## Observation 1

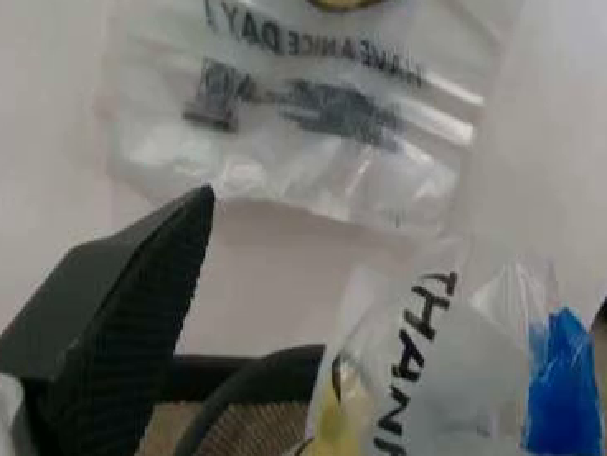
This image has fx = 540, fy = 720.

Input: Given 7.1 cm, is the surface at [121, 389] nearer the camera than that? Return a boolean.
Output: False
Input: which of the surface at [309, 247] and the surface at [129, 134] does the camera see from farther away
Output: The surface at [309, 247].
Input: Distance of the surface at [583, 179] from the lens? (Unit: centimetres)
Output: 61.3 cm.
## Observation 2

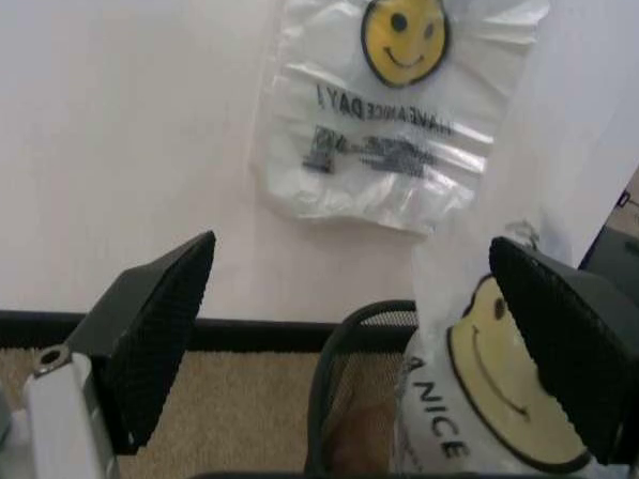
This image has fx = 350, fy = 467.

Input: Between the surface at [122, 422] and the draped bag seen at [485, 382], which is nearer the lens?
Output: The surface at [122, 422].
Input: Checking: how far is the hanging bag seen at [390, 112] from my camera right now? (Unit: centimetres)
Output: 44.4 cm.
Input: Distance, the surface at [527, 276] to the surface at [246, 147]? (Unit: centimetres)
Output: 38.6 cm.
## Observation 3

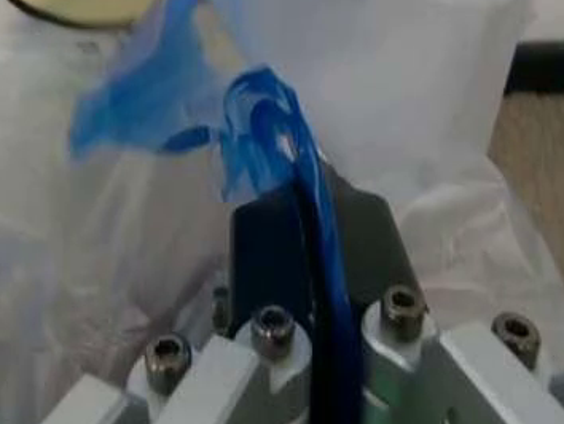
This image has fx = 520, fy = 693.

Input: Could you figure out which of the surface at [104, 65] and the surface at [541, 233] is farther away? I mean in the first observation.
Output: The surface at [541, 233].
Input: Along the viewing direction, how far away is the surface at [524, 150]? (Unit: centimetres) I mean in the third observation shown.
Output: 51.8 cm.
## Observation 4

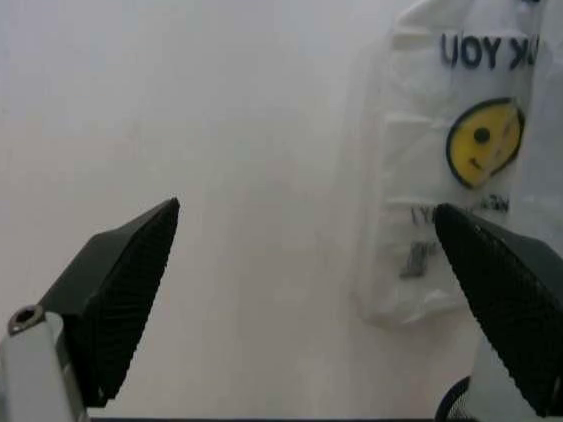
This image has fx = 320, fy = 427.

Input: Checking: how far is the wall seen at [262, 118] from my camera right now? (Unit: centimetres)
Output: 42.2 cm.
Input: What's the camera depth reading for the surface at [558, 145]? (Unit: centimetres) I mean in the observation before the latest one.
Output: 51.4 cm.
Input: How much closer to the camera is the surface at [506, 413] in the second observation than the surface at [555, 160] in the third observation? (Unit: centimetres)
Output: 25.8 cm.
